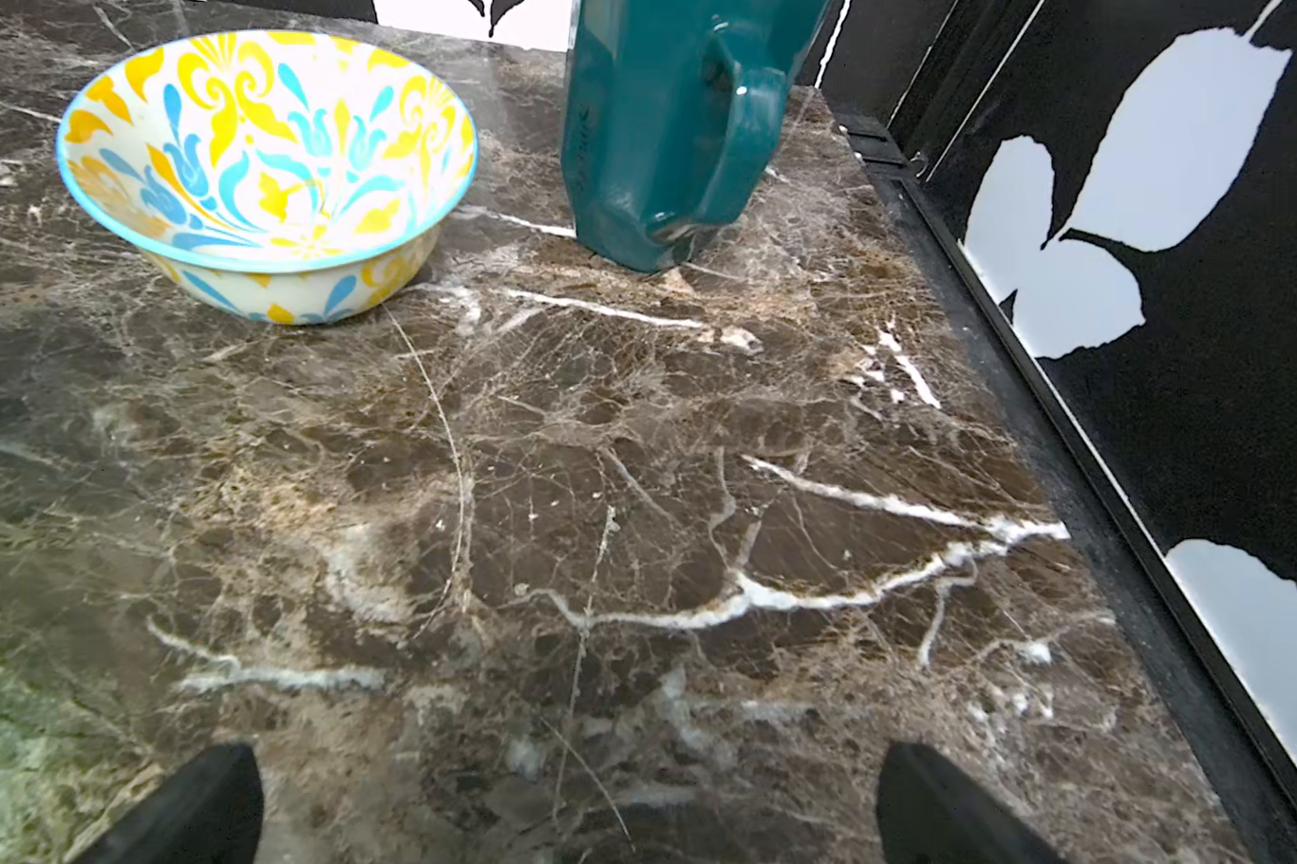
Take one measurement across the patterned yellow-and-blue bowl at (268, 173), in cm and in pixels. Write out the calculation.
Physical span ~ 11.8 cm
Edges: (115, 64), (427, 253)
Span in pixels = sqrt((427 - 115)**2 + (253 - 64)**2) = 365 px
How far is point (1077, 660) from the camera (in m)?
0.191
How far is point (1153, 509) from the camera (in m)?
0.286
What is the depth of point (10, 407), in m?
0.189
